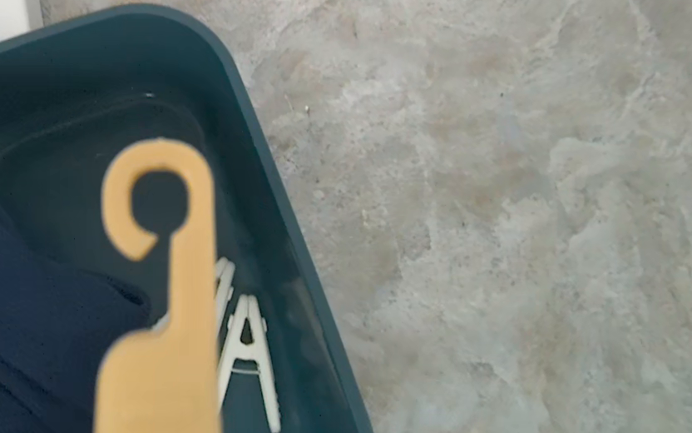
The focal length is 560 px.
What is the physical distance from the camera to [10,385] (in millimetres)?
128

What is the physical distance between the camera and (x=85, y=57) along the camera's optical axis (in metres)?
0.265

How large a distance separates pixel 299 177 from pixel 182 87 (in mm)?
81

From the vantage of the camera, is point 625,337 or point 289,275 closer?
point 289,275

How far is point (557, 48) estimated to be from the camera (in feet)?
1.253

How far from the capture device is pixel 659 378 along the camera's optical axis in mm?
345

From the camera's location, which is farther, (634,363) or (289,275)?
(634,363)

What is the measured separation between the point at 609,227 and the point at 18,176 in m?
0.324

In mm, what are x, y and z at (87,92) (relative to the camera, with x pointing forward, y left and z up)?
(284, 144, 65)

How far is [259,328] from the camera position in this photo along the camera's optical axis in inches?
11.22

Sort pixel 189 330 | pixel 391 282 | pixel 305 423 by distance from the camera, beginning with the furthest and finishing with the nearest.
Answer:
pixel 391 282 > pixel 305 423 > pixel 189 330

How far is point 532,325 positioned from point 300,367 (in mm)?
127

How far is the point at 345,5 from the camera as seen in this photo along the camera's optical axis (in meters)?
0.356

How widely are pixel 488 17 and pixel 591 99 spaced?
0.235ft

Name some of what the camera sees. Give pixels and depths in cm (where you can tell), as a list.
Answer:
- dark teal bin (82,52): 26.2 cm
- orange clothespin (159,408)

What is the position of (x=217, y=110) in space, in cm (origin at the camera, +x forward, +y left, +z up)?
(28.8, 6.9, 5.2)

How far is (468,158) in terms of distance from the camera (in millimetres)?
349

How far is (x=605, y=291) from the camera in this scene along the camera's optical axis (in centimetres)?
35.0
